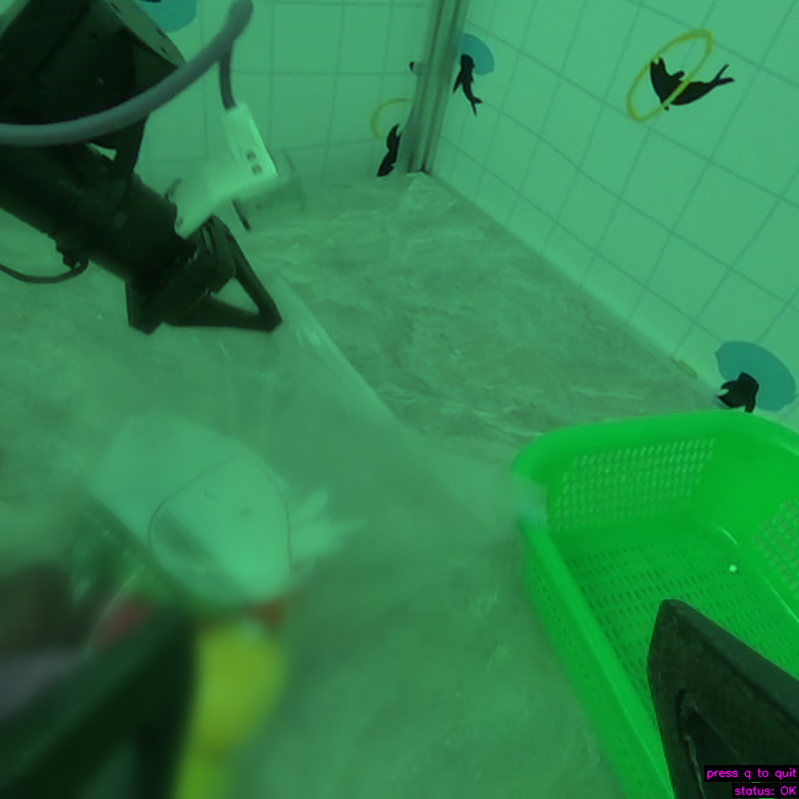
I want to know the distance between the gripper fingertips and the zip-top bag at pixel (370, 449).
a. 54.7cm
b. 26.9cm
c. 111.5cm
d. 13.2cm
b. 26.9cm
